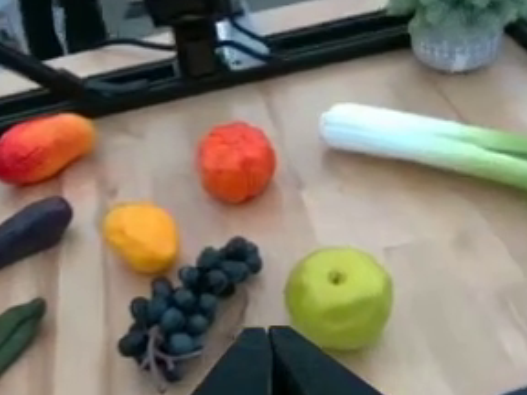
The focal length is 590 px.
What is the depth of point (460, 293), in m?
0.446
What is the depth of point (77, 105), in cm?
70.6
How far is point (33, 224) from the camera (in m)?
0.543
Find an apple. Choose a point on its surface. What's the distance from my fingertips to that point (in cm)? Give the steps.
Where the fingertips would meet: pixel (264, 349), depth ≈ 10.9 cm
Apple: pixel (337, 298), depth ≈ 39.3 cm
Ahead = object depth − fingertip depth = 39.3 − 10.9 = 28.4 cm
Right of the fingertips ≈ 7.6 cm
Down from the fingertips ≈ 1.5 cm
Distance = √(ahead² + right² + down²) = √(28.4² + 7.6² + 1.5²) = 29.4 cm
